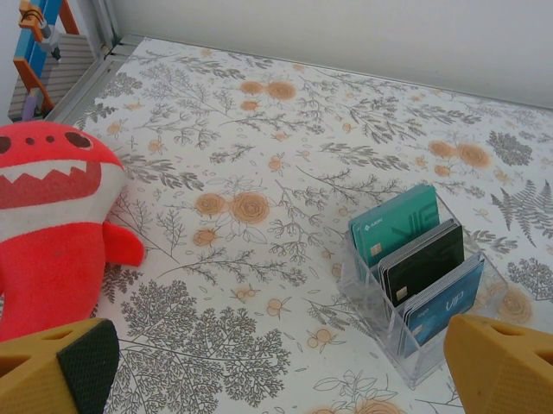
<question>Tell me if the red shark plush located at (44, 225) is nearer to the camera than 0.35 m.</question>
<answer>Yes.</answer>
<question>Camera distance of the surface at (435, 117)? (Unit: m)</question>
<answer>Around 0.464 m.</answer>
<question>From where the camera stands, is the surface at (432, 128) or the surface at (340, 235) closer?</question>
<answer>The surface at (340, 235).</answer>
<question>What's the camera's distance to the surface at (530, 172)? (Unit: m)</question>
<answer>Around 0.417 m.</answer>
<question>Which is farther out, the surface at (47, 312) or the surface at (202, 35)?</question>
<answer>The surface at (202, 35).</answer>
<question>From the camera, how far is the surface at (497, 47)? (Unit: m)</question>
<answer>Around 0.499 m.</answer>
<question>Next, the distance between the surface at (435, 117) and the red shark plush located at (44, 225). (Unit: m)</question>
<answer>Around 0.466 m.</answer>
